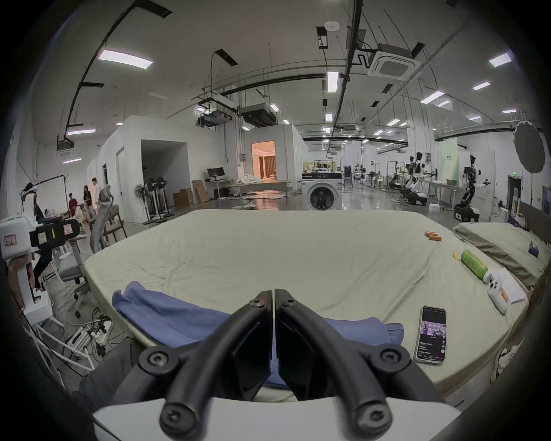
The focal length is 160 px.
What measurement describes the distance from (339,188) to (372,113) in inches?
353.74

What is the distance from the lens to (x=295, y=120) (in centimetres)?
832.2

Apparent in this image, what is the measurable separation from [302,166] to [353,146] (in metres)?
3.065

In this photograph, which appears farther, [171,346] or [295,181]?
[295,181]

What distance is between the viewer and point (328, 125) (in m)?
7.949

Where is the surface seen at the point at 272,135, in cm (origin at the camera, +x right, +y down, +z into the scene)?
(-16.3, -393.0, 682.4)

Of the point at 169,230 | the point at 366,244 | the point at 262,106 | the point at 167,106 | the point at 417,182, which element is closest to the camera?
the point at 366,244

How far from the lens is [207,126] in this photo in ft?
20.164

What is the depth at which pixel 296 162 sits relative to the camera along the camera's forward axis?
7223mm

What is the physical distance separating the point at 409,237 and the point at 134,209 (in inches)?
210.42

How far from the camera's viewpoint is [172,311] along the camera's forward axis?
30.9 centimetres

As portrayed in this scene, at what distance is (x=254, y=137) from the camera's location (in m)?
7.036

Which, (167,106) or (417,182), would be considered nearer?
(417,182)

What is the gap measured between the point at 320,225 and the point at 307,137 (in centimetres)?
873.0

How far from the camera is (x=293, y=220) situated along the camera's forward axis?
101.2 cm

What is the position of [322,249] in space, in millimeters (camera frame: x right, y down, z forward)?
(181, 110, 614)

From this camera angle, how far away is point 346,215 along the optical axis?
1.015 metres

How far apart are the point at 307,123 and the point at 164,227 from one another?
9.515m

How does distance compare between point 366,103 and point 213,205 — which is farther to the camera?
point 366,103

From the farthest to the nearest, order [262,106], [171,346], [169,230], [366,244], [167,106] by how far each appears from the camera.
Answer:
1. [167,106]
2. [262,106]
3. [169,230]
4. [366,244]
5. [171,346]

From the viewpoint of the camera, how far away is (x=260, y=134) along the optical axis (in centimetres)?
693.3

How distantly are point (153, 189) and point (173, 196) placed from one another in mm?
2431

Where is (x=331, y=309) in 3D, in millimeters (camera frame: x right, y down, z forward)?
(131, 206, 331)
